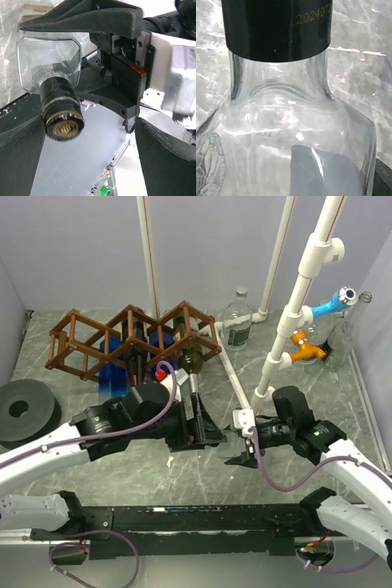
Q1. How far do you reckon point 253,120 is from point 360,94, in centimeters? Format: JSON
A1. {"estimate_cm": 23.4}

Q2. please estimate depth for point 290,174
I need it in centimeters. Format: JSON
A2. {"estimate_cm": 9.6}

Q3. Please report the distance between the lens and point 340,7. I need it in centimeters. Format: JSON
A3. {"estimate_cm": 34.8}

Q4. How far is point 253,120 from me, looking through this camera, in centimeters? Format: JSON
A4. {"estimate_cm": 9.9}

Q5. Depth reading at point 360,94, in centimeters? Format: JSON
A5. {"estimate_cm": 32.0}

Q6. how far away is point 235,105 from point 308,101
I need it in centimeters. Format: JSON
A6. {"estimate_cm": 2.3}

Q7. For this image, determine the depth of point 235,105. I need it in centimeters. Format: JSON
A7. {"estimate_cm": 10.3}

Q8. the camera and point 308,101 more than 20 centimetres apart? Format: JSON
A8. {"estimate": false}

